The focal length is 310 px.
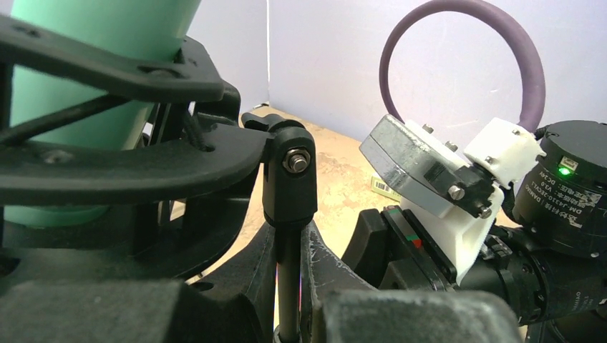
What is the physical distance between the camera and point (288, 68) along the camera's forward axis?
0.822 meters

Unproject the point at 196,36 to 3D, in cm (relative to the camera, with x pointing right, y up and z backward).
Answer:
(-24.8, 30.8, -67.9)

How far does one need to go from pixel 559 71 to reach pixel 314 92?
19.53 inches

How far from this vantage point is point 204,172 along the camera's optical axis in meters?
0.071

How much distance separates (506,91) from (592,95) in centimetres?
11.1

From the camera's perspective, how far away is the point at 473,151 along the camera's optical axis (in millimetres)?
115

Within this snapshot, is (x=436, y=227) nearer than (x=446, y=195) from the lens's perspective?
No

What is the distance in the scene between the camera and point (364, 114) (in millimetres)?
722

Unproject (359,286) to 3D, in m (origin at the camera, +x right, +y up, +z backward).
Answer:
(0.013, -0.029, -0.079)

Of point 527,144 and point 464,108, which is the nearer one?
point 527,144

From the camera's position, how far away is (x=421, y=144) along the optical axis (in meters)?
0.125

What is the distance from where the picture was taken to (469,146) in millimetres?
118

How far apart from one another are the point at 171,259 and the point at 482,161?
0.109 metres

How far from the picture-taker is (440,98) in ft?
1.957

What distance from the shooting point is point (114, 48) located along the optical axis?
0.242ft

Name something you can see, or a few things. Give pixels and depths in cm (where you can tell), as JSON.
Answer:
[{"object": "microphone", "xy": [93, 79], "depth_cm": 6.1}, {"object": "clip", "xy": [143, 158]}]

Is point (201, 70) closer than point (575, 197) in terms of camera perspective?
Yes

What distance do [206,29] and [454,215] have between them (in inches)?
28.13
